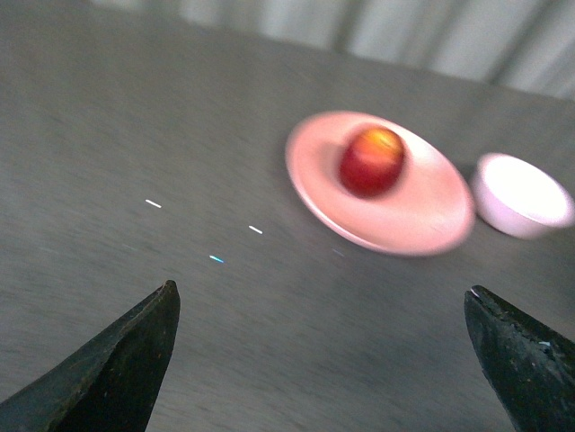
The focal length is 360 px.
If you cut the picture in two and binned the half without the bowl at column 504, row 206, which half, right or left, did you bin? Left.
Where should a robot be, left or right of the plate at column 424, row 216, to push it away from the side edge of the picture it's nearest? Right.
